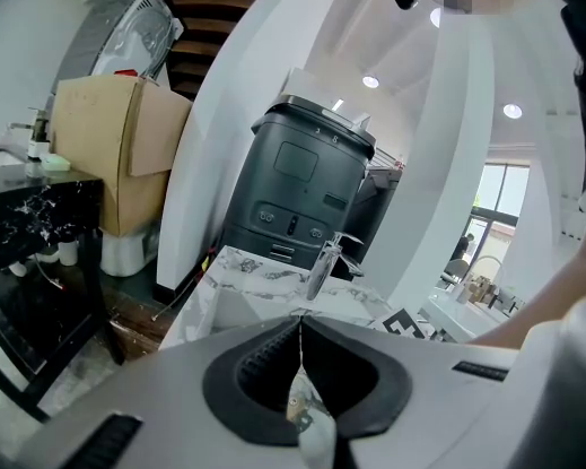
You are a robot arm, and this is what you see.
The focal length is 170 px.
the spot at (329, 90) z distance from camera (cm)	361
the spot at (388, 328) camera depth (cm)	18
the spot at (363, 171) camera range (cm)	74
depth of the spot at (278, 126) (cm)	60
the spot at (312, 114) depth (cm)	56
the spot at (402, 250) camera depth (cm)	53
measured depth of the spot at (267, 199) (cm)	67
